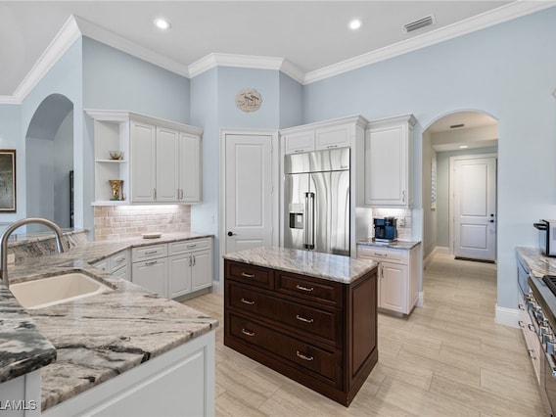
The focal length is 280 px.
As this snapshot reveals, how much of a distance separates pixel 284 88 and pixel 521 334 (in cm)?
436

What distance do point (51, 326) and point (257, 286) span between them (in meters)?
1.54

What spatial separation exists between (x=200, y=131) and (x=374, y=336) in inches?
146

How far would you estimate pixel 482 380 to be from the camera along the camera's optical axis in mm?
2244

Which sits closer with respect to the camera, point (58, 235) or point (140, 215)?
point (58, 235)

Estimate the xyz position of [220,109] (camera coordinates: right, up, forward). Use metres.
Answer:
(-0.87, 1.51, 4.32)

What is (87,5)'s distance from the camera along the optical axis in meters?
3.18

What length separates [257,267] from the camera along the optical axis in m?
2.43

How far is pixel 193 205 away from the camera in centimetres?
467

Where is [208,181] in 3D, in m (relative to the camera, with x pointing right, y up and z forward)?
(-1.08, 0.42, 4.46)

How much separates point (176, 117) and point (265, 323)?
140 inches

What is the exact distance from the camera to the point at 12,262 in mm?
2109

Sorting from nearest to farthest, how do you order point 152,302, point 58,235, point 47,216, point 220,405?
point 152,302, point 58,235, point 220,405, point 47,216

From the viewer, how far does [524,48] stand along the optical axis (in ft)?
10.2

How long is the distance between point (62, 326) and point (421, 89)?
437 centimetres

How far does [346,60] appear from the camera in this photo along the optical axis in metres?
4.37

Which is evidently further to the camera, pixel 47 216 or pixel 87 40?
pixel 47 216

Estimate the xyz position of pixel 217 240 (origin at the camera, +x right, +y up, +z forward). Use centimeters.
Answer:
(-92, -49, 435)

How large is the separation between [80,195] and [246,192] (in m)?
2.12

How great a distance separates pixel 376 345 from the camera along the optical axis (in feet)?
8.05

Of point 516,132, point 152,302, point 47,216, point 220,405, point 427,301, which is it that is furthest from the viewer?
point 47,216

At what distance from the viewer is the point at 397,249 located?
340 centimetres

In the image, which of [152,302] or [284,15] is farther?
[284,15]
